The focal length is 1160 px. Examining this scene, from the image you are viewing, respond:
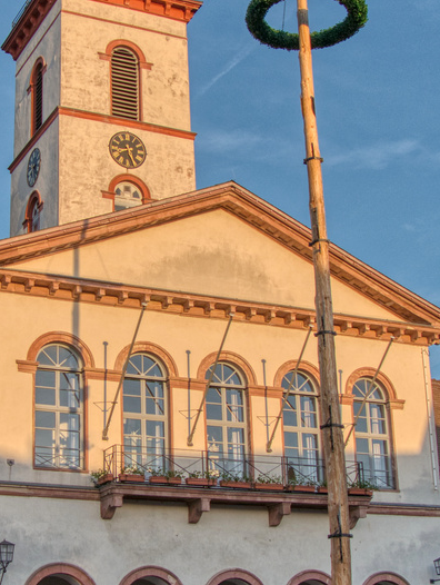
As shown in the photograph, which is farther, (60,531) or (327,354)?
(60,531)

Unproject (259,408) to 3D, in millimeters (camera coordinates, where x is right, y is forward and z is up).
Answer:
(935, 27684, -2774)

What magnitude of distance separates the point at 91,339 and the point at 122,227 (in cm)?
290

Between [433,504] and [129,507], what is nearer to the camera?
[129,507]

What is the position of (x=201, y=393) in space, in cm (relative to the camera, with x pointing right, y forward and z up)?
(-43, 2694, -234)

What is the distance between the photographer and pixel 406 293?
30694 mm

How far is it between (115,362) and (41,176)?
1209cm

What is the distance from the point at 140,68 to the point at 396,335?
12825 mm

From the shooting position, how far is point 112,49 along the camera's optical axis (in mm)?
37060

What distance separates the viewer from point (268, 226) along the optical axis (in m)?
29.1

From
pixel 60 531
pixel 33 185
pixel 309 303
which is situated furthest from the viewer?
pixel 33 185

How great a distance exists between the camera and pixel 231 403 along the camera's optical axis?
27640 millimetres

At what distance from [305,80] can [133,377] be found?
12.1 meters

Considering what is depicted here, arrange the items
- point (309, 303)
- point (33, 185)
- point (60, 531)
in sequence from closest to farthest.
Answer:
point (60, 531) < point (309, 303) < point (33, 185)

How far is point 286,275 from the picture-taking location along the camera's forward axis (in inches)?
1152

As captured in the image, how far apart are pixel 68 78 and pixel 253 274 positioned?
36.1 ft

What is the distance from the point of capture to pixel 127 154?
35.8 meters

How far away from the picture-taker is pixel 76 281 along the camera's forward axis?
25922 millimetres

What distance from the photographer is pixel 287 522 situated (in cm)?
2706

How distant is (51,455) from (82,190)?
12.0m

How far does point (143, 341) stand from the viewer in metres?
26.6

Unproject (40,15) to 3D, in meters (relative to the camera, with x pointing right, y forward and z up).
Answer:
(-6.03, 38.66, 9.31)

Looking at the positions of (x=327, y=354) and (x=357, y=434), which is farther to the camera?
(x=357, y=434)
